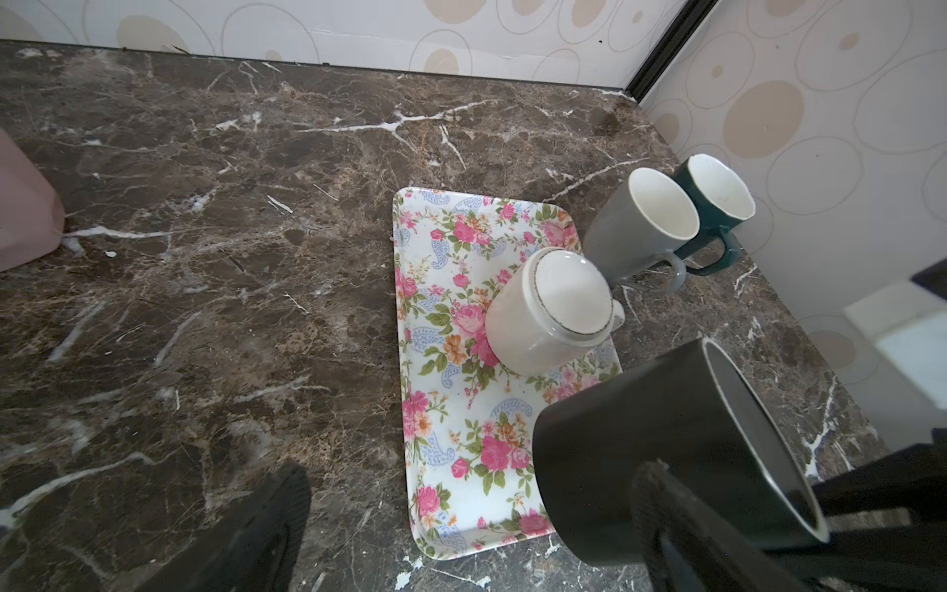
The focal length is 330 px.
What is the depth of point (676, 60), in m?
0.620
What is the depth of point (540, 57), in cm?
54.9
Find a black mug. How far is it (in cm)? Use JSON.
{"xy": [678, 412], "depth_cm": 13.5}
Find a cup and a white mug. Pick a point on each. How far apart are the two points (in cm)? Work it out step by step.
Cup: pixel (646, 220), depth ≈ 29.6 cm
White mug: pixel (554, 313), depth ≈ 23.7 cm
Gap in the image plane ≈ 12.3 cm
Depth gap = 29.6 - 23.7 = 5.9 cm
Total distance = √(gap in the image plane² + depth gap²) = √(12.3² + 5.9²) = 13.6 cm
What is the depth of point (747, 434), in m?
0.122
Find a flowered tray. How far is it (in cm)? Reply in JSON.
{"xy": [465, 239], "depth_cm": 34.9}
